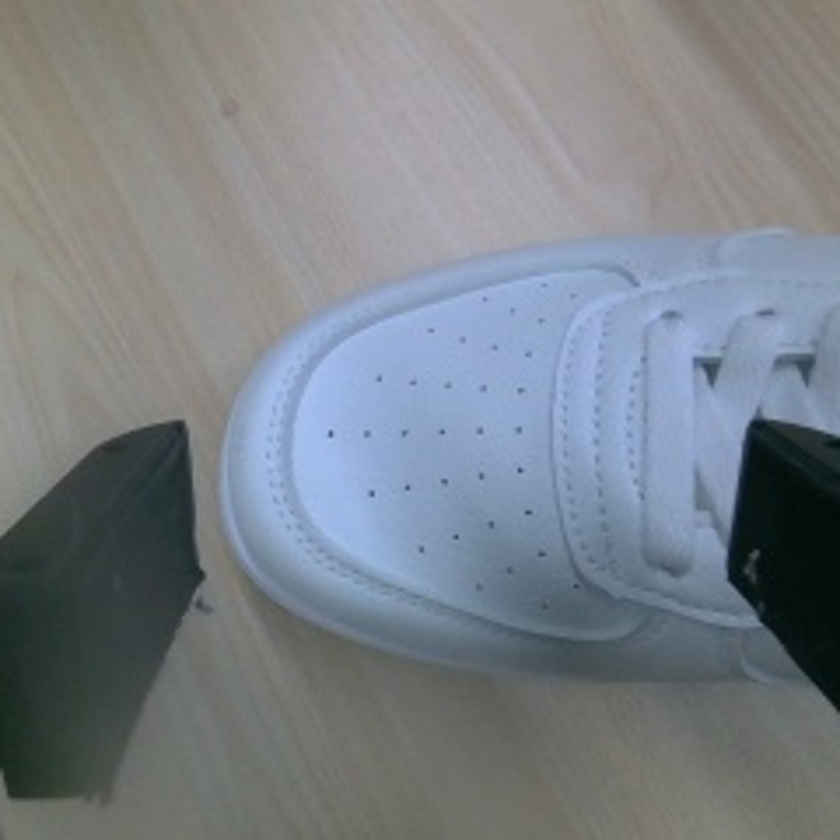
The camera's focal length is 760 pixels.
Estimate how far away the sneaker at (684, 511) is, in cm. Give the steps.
Physical size ≈ 8.8 cm
Edges: (673, 239), (692, 676)
Apparent size = √((692 − 673)² + (676 − 239)²) = 437 px
Depth = focal length × physical size ÷ apparent size = 760 × 8.8 ÷ 437 = 15.3 cm
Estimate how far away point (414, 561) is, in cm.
14.7
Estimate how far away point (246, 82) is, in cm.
23.7
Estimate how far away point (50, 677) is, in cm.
6.6
